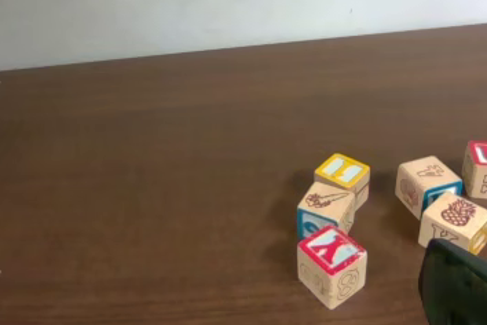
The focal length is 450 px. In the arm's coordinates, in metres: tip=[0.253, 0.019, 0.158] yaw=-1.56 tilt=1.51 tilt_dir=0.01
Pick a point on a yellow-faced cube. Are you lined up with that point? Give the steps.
Yellow-faced cube: at (456, 219)
Spot straight below the gripper: below the image
Gap right in the image ≈ 0.141 m
Gap up in the image ≈ 0.138 m
Image right, in the arm's axes = (cos(yaw), sin(yaw)) = (cos(-1.56), sin(-1.56)) = (0.011, -1.000)
Image up, in the arm's axes = (-sin(yaw), cos(yaw)) = (1.000, 0.011)
Move = gap right × image right + gap up × image up = 0.141 × (0.011, -1.000) + 0.138 × (1.000, 0.011) = (0.140, -0.139) m
Target = tip + move = (0.253, 0.019) + (0.140, -0.139) = (0.393, -0.120) m
Distance to move = √(0.140² + (-0.139)²) = 0.197 m
Lined up (within 0.02 m)? 0.197 ≥ 0.02, so no
